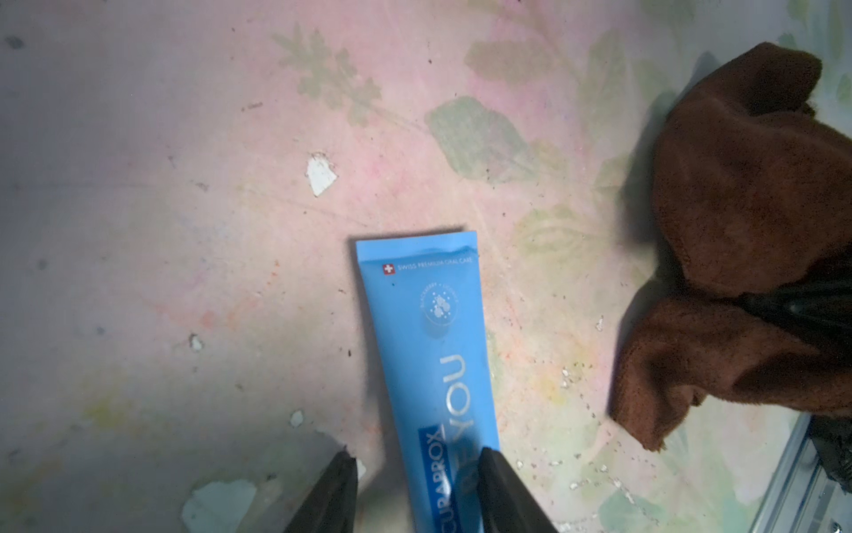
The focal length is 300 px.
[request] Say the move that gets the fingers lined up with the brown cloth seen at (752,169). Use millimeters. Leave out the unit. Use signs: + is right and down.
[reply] [+138, -71]
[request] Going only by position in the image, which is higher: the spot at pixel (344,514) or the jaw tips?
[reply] the jaw tips
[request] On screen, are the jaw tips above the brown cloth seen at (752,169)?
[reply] no
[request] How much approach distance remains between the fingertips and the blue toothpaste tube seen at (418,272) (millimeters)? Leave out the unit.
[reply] 25
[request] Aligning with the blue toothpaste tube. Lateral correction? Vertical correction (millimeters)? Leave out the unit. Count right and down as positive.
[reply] [+0, -46]
